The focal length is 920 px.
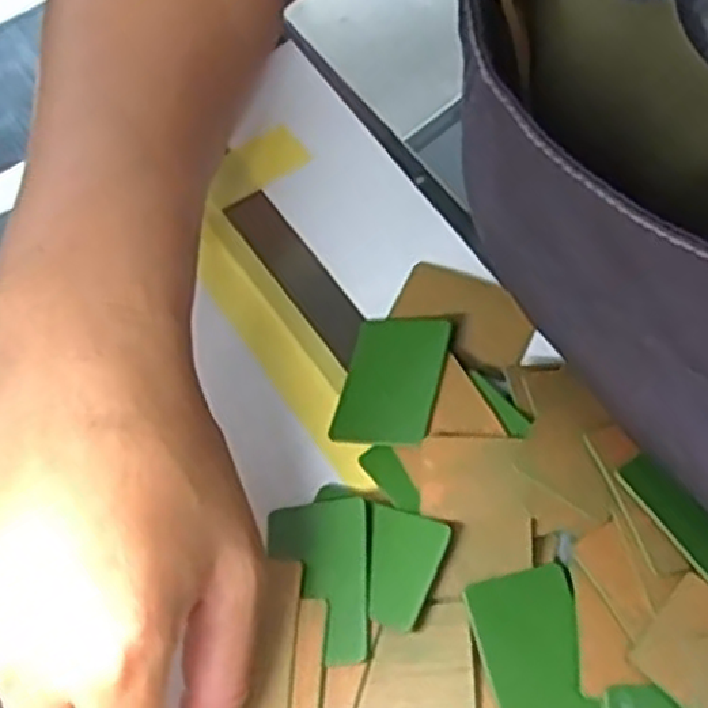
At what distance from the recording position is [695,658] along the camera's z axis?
26.1 centimetres

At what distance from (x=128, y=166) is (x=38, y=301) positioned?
2.01 inches

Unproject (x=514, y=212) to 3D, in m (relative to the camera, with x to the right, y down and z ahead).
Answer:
(0.043, -0.037, 0.242)

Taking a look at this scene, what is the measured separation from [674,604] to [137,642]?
15.6 centimetres

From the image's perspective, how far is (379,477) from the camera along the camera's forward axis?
30.8 cm

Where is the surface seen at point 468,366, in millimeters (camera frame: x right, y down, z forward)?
(41, 5, 329)

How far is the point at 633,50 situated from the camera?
0.716ft

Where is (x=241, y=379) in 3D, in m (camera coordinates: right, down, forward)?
(-0.041, 0.010, 0.341)

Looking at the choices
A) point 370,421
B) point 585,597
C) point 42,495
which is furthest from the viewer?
point 370,421

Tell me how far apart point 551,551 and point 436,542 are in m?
0.037

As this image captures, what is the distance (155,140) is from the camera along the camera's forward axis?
11.14 inches

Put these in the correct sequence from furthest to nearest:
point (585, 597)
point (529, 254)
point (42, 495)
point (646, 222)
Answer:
point (585, 597), point (529, 254), point (42, 495), point (646, 222)

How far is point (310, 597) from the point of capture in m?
0.286

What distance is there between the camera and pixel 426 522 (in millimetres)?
287

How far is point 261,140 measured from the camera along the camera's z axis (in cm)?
38.6

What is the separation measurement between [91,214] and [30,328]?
0.121 ft

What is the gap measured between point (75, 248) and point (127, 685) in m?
0.114

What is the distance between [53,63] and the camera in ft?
0.980

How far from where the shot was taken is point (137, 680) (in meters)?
0.213

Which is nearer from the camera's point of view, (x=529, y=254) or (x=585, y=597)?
(x=529, y=254)

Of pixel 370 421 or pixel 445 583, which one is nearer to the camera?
pixel 445 583

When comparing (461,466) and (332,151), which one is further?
(332,151)
